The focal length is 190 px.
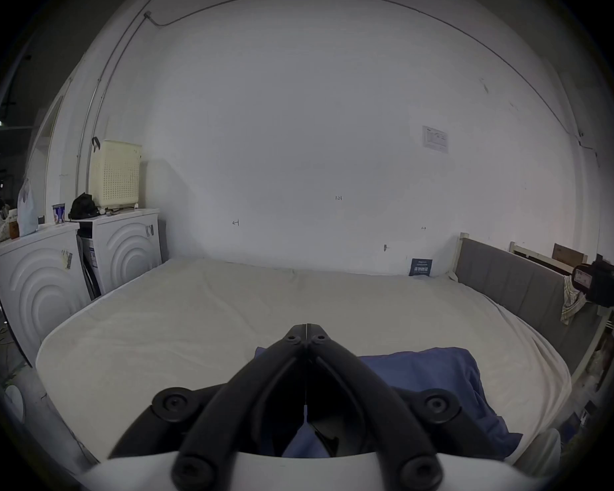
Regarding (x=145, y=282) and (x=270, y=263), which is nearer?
(x=145, y=282)

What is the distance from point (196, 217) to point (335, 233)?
3.137 feet

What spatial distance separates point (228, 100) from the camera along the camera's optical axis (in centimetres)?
97.6

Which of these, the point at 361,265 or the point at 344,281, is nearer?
the point at 344,281

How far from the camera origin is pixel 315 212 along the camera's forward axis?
1138 millimetres

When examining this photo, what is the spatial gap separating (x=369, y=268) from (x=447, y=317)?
0.621 m

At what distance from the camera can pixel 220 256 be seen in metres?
1.230

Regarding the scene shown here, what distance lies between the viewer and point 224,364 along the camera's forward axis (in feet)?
1.324

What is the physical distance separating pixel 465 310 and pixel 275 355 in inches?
39.78

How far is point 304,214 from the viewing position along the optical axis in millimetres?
1144

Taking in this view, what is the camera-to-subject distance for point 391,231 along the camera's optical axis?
1.144 m

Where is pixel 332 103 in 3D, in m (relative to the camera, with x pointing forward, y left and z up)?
(0.971, -0.167, 0.903)

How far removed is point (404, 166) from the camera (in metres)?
1.045

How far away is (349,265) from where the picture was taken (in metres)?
1.203

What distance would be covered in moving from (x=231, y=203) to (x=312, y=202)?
20.48 inches

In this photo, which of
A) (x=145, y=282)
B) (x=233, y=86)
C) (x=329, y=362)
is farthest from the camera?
(x=233, y=86)

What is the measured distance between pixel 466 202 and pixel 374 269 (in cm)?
90.0

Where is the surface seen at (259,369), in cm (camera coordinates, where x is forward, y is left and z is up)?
(6.5, 1.9, -5.1)

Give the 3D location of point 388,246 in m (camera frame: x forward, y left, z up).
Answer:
(1.166, -0.533, -0.009)

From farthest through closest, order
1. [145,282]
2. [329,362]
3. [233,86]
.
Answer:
[233,86]
[145,282]
[329,362]

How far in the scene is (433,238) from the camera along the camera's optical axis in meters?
1.140

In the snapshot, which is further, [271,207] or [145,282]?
[271,207]

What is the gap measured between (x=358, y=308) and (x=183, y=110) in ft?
5.750
